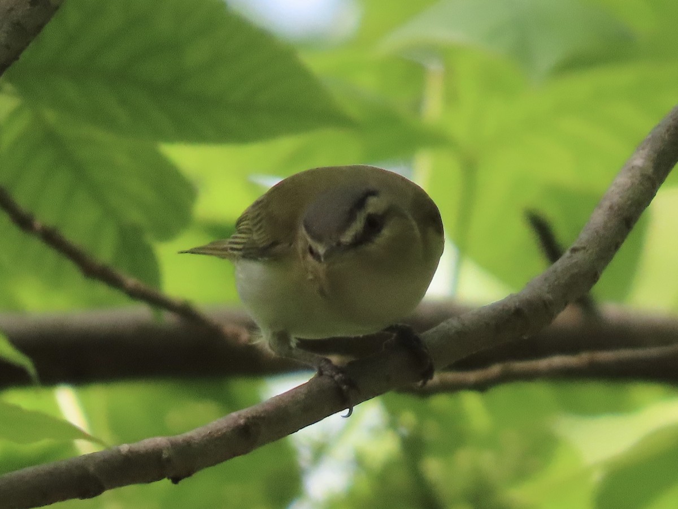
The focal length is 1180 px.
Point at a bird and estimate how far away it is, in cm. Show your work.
Pixel: (333, 257)
Edge pixels: (240, 297), (439, 211)
Size in pixels = sqrt((439 - 240)^2 + (297 - 211)^2) = 217 px
True size ≈ 6.0 cm
Depth = focal length * true size / size in pixels = 1180 * 6.0 / 217 = 32.6 cm
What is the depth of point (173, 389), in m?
0.410
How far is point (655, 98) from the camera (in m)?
0.366
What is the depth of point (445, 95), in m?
0.413
